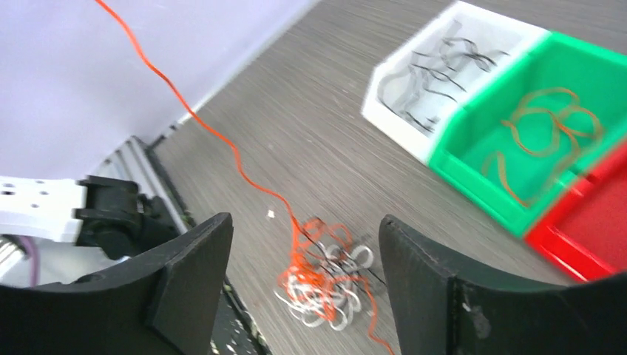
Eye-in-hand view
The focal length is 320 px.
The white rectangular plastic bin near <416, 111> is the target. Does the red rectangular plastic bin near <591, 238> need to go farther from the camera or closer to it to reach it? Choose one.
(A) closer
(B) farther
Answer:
B
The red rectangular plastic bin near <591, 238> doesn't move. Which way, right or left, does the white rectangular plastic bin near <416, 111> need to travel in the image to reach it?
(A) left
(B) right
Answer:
B
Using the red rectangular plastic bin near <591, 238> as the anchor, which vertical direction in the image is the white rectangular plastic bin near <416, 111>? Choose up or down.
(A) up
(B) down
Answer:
A
